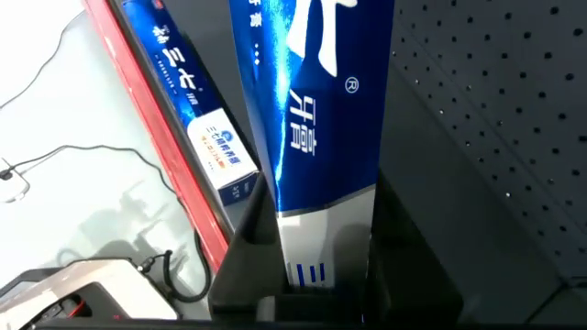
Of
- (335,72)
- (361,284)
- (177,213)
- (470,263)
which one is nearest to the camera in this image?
(335,72)

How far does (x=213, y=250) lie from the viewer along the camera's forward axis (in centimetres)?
29.5

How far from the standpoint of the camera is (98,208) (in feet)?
3.747

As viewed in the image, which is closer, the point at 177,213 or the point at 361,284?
the point at 361,284

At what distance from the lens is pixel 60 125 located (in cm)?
123.8

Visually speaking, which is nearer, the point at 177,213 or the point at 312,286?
the point at 312,286

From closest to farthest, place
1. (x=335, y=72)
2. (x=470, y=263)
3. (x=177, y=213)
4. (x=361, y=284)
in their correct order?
(x=335, y=72) → (x=361, y=284) → (x=470, y=263) → (x=177, y=213)

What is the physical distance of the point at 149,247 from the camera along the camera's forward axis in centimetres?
109.0

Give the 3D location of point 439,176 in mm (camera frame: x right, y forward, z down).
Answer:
(175, 351, 11)

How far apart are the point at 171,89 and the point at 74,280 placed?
0.814 metres

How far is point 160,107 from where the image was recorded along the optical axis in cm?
34.6

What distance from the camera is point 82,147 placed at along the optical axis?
121.6 cm

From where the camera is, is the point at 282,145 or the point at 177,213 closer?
the point at 282,145

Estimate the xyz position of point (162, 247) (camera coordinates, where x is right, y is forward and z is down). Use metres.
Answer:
(-0.452, 1.089, 0.290)

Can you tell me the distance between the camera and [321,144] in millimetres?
65

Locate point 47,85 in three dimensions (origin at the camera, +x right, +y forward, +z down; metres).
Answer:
(-1.011, 1.276, -0.342)

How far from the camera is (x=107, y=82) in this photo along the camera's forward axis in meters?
1.289

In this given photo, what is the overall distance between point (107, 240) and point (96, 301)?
32.8 centimetres

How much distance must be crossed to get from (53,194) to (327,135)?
142.1 centimetres

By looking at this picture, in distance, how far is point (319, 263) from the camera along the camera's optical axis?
0.076 meters

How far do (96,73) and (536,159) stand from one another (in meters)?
1.515

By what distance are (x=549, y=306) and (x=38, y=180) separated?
1502mm

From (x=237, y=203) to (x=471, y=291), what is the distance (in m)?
0.249
